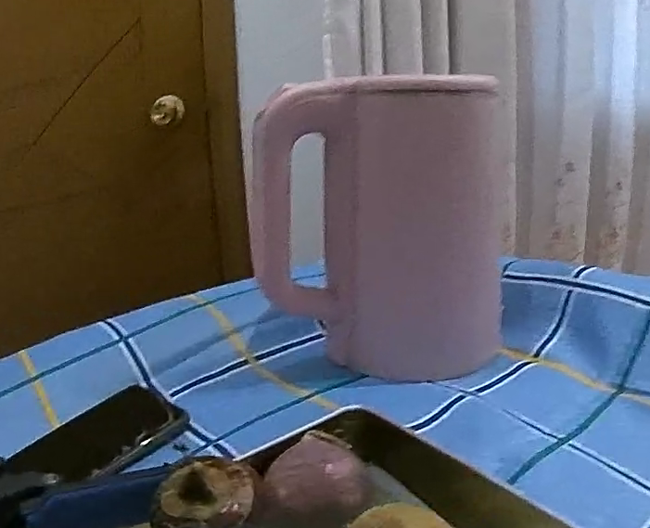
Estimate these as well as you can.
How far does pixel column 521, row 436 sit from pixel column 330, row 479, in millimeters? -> Estimated: 140 mm.
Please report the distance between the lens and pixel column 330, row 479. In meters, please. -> It's roughly 0.232 m from the lens.
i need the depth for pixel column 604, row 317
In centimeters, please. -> 40.0 cm or so.
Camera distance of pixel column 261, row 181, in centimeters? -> Around 36.9 cm.
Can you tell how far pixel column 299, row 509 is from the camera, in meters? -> It's about 0.227 m away.
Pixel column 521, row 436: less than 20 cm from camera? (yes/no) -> No.
